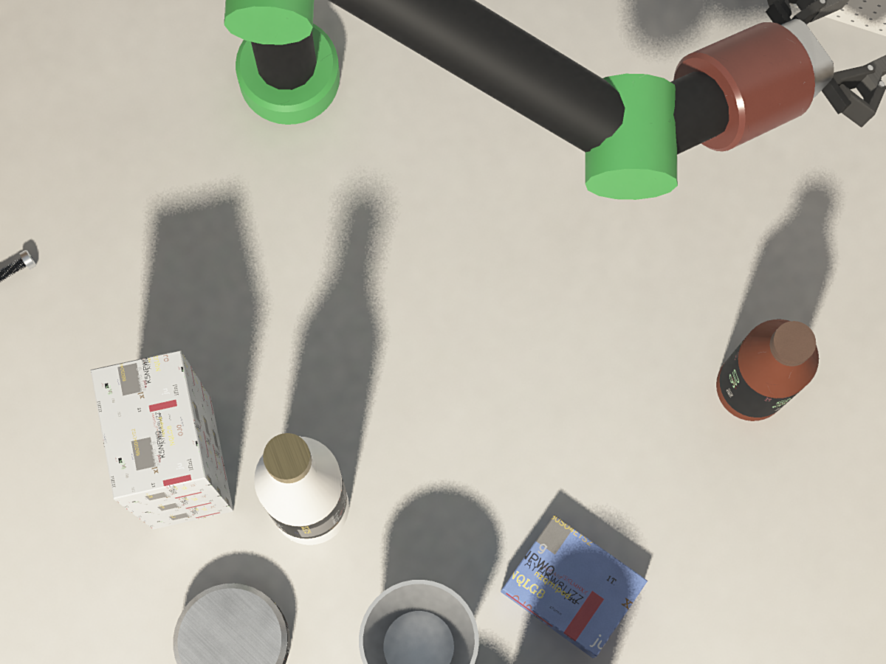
Distance of the box located at (574, 586) from the lens?
Around 46.7 inches
Is the surface at (303, 499) or the surface at (589, 204) the nearer one?
The surface at (303, 499)
Camera-wise, the bottle located at (302, 488) or the surface at (410, 442), which is closer?
The bottle located at (302, 488)
